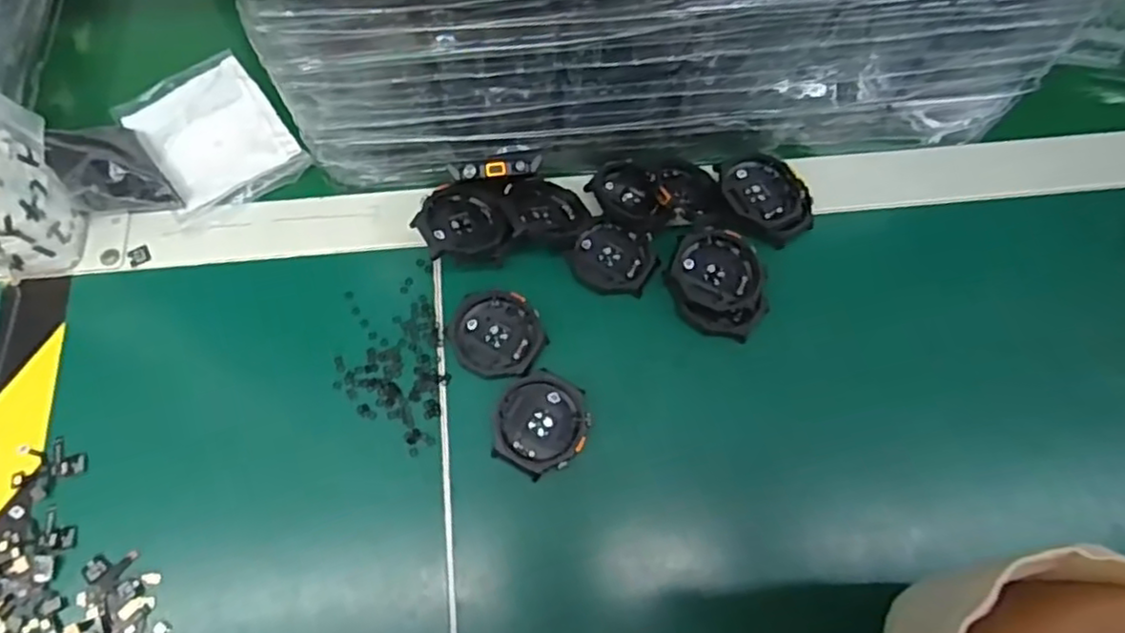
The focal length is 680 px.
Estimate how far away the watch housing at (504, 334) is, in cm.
37.9
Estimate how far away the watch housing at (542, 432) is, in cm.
35.8
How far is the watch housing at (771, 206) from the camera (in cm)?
40.3
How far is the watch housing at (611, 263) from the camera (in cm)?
39.7
